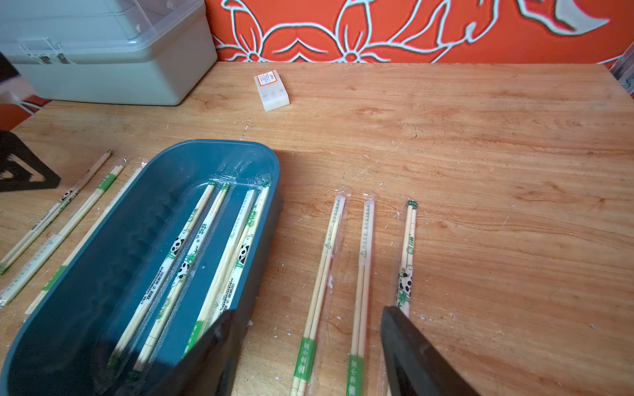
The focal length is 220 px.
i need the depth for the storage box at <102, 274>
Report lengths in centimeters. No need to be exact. 22 cm
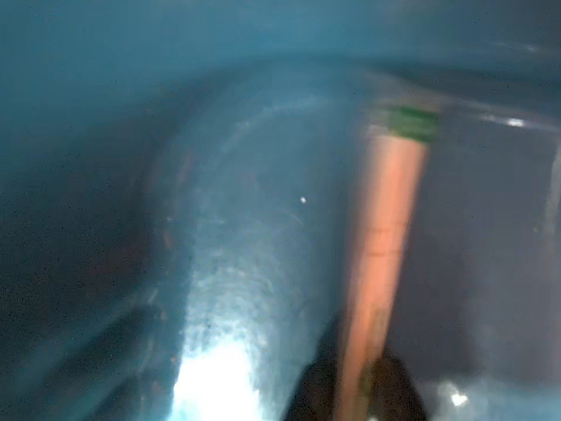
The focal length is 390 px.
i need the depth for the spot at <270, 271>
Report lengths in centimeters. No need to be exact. 10 cm
